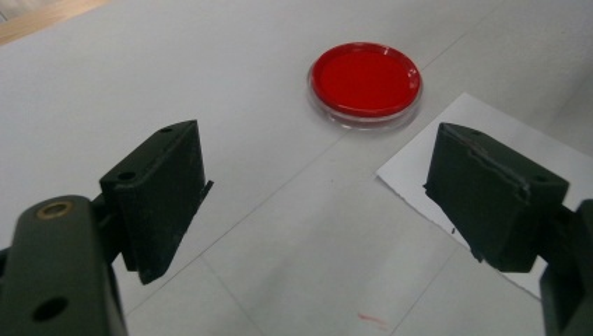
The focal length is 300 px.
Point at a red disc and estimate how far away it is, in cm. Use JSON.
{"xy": [365, 76], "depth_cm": 21.3}
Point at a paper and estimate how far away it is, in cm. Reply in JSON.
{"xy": [402, 172], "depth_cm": 18.0}
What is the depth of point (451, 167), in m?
0.076
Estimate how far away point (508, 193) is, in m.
0.060
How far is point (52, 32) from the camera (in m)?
0.284
